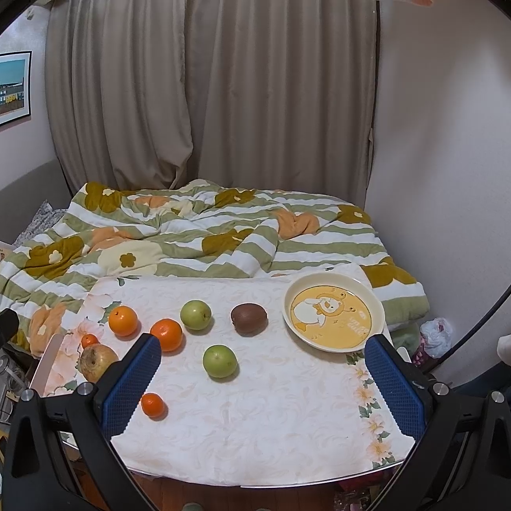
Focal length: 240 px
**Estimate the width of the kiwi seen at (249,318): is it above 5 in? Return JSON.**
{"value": false}

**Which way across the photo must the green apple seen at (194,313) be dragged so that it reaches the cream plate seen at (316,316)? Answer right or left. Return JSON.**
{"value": "right"}

